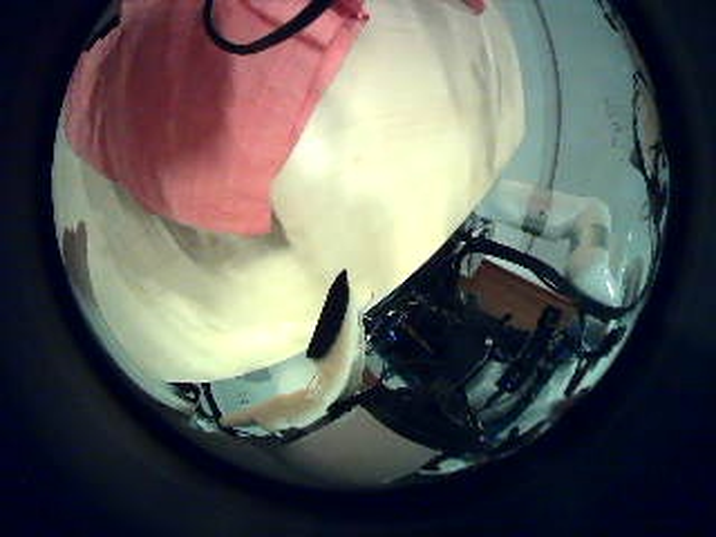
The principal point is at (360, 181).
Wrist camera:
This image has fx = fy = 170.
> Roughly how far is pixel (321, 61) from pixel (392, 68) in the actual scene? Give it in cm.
5 cm.
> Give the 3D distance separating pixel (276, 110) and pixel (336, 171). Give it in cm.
5 cm.
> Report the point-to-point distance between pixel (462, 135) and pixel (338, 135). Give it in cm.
15 cm.
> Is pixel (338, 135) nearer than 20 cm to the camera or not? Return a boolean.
True
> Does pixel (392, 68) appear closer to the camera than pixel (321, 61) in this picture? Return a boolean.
False
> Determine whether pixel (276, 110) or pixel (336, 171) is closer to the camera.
Pixel (276, 110).
